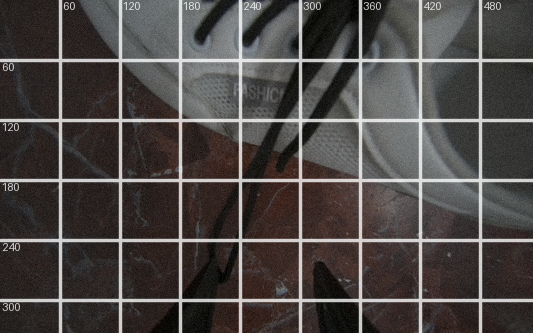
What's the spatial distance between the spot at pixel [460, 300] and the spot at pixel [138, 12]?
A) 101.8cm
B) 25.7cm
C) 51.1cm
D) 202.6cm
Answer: B
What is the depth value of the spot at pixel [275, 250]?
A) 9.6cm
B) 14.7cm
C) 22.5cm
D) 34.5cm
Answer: B
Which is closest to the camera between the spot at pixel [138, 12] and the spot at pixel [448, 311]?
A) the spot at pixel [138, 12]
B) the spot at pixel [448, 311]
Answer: A
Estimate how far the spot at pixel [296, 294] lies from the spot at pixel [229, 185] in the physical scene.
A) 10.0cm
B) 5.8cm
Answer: A
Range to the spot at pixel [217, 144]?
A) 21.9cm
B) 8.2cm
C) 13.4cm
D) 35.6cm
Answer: C
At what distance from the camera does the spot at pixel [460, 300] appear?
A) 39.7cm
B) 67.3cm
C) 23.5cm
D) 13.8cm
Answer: D
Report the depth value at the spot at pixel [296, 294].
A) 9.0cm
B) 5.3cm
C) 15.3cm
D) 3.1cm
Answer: C
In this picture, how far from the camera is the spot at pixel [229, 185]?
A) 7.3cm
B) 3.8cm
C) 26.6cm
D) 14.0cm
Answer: D
